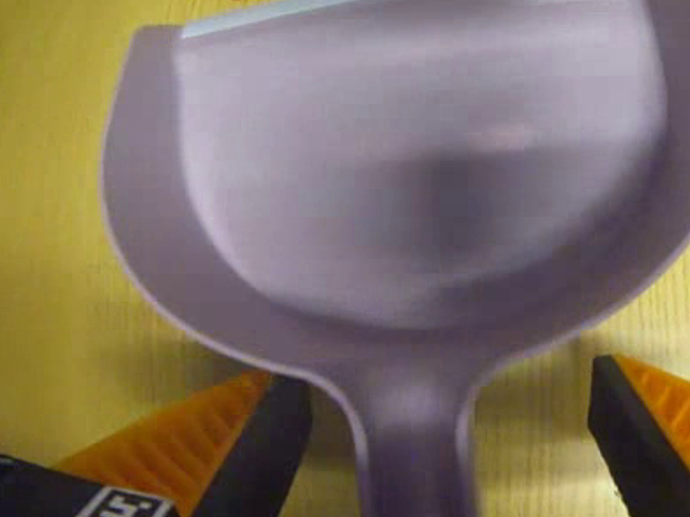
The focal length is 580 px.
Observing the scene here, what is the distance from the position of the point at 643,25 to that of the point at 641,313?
4.19 inches

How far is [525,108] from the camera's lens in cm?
16.6

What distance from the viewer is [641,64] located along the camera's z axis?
151 mm

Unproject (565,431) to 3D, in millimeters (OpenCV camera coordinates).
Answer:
(66, 66, 164)

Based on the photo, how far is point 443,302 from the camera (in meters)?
0.170

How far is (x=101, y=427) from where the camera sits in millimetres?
218

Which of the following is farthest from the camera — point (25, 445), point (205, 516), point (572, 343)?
point (25, 445)

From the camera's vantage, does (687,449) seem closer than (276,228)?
Yes

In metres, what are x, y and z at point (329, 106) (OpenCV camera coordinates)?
(-0.006, -0.058, 0.185)

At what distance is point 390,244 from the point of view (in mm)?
179

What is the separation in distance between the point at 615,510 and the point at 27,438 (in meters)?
0.249

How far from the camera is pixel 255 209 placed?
192 mm

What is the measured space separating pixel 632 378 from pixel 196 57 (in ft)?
0.616

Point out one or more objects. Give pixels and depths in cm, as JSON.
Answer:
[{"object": "matching dustpan", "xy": [420, 154], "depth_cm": 17.6}]

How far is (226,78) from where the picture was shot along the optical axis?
19.3cm

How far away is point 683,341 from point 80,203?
243mm

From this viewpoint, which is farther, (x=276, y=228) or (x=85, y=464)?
(x=276, y=228)

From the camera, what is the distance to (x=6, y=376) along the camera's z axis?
240 mm
